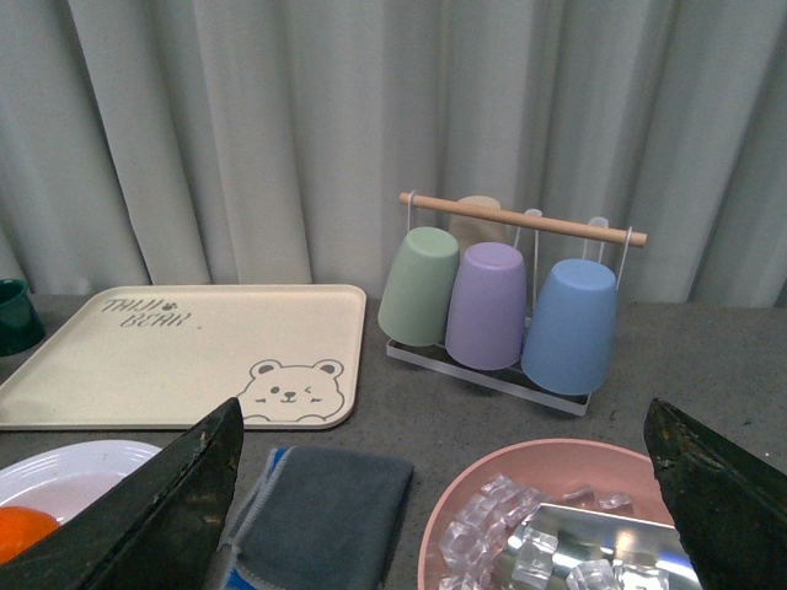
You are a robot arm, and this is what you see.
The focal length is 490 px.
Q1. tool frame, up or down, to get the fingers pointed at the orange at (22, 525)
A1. down

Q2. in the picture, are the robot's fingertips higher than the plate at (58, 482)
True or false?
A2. true

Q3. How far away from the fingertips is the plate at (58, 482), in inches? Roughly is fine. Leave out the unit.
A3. 17

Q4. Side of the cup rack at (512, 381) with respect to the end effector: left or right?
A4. right

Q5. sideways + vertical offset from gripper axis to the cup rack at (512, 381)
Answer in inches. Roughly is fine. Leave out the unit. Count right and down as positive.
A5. [4, 10]

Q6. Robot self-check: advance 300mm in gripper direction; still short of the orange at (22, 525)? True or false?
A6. false

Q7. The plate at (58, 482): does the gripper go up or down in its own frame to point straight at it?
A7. down

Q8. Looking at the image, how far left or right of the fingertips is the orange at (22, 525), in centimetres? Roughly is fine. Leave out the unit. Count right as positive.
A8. -26

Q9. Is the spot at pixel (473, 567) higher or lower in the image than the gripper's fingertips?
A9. lower

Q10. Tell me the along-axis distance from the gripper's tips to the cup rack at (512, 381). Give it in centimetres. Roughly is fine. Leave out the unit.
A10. 32

